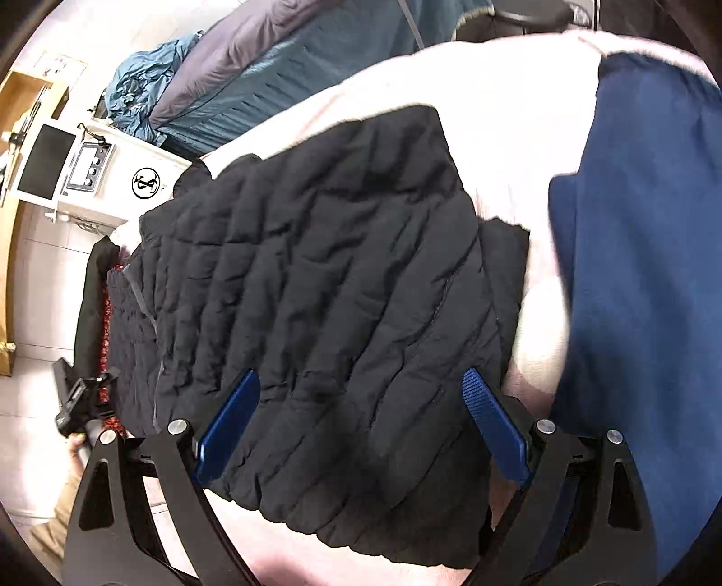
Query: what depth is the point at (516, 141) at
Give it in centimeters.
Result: It's roughly 16.1cm from the lens.
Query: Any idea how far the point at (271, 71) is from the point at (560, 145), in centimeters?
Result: My estimate is 97.8cm.
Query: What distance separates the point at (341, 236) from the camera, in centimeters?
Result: Around 16.2cm.
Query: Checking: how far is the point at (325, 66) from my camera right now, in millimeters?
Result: That's 645mm.
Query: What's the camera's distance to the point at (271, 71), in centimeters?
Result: Close to 67.3cm.
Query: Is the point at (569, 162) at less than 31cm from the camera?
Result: yes
